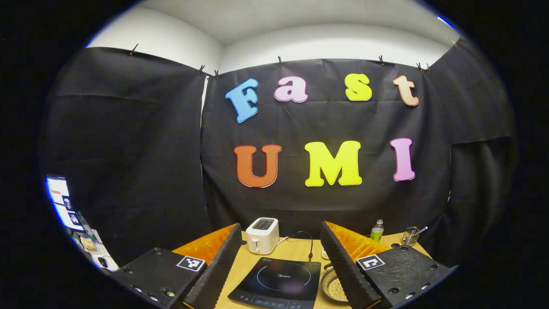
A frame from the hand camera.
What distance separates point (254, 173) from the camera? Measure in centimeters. 96.3 cm
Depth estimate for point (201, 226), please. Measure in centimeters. 88.7 cm
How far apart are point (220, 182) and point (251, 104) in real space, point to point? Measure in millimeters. 632 mm
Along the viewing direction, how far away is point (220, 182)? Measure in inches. 39.2 in
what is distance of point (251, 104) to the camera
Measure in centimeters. 102.5 cm
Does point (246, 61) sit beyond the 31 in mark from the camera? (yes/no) yes
